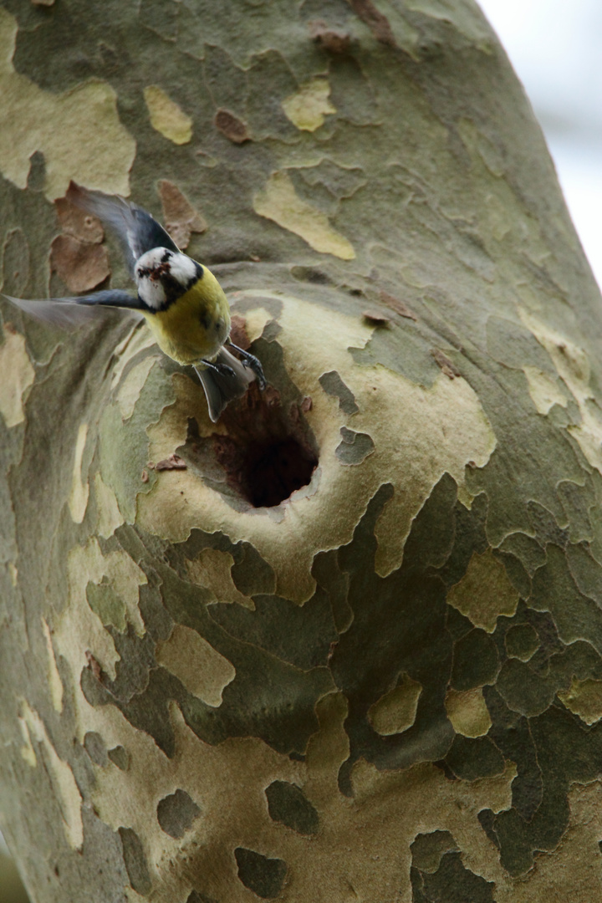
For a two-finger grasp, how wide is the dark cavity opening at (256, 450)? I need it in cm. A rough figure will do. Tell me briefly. The real width of the dark cavity opening at (256, 450) is roughly 6 cm.
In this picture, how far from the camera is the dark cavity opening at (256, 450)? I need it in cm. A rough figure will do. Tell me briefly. The distance between the lens and the dark cavity opening at (256, 450) is 63 cm.
